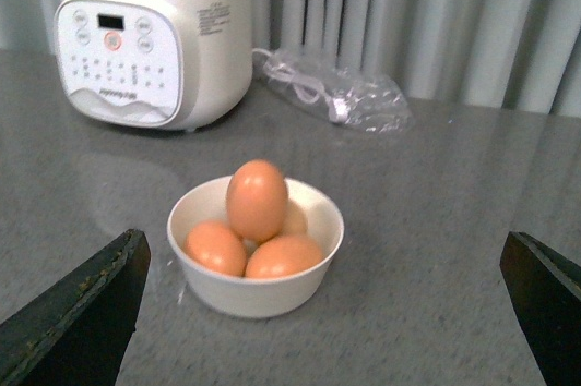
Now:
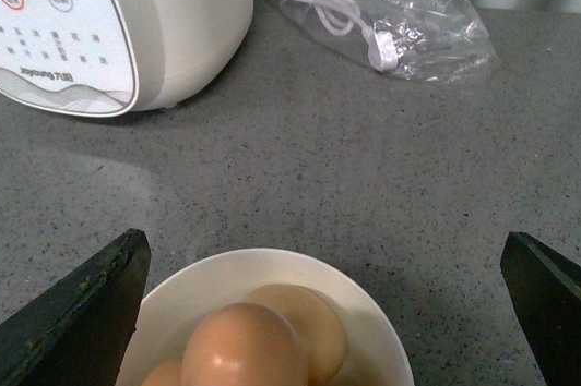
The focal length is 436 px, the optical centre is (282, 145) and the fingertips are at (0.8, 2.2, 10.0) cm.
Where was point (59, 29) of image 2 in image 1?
[138, 63]
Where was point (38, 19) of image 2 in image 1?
[126, 56]
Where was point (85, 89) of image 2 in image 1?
[142, 105]
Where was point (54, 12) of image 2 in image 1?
[138, 52]
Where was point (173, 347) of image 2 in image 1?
[203, 220]
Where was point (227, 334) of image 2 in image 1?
[254, 168]
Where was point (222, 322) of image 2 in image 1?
[250, 165]
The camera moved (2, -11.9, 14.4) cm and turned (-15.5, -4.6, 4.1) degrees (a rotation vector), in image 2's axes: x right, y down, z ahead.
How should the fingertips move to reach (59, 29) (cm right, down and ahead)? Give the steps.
Same point in image 1: (138, 63)
Lens distortion: small
With the camera's turn undone = (138, 63) rotated by (15.5, 4.6, -4.1) degrees = (155, -55)
Disparity in x = 155 - 59 = 96 px
Pixels from centre = 155 - 282 = -127 px
Depth = (focal length · move right - pixels from centre · move ahead) / disparity = (436 · 2 - (-127) · 14.4) / 96 = (872 - (-1828.8)) / 96 = 2700.8 / 96 = 28.1 cm
Right of the camera ≈ -14.5 cm
Down from the camera ≈ -7.6 cm
Offset = (right, down, depth) - fingertips = (-14.5, -7.6, 28.1) - (0.8, 2.2, 10.0) = (-15.3, -9.8, 18.1) cm
Would the fingertips close on that exact spot? no
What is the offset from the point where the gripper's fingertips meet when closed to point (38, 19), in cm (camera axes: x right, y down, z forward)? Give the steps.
Same point in image 1: (126, 56)
Lens distortion: small
With the camera's turn undone = (126, 56) rotated by (15.5, 4.6, -4.1) degrees = (141, -61)
Disparity in x = 141 - 38 = 103 px
Pixels from centre = 141 - 282 = -141 px
Depth = (focal length · move right - pixels from centre · move ahead) / disparity = (436 · 2 - (-141) · 14.4) / 103 = (872 - (-2030.4)) / 103 = 2902.4 / 103 = 28.2 cm
Right of the camera ≈ -16.0 cm
Down from the camera ≈ -8.3 cm
Offset = (right, down, depth) - fingertips = (-16.0, -8.3, 28.2) - (0.8, 2.2, 10.0) = (-16.8, -10.5, 18.2) cm
Would the fingertips close on that exact spot? no
